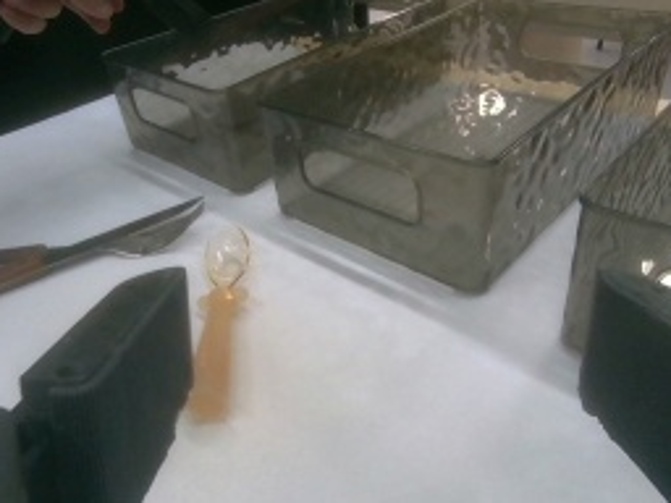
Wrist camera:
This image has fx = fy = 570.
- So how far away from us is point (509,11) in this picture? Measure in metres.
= 0.465
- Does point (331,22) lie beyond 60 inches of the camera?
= No
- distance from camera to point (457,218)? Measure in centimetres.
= 27.1
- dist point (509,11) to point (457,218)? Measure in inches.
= 10.9
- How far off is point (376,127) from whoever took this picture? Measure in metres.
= 0.424
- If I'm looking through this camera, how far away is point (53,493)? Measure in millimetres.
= 64
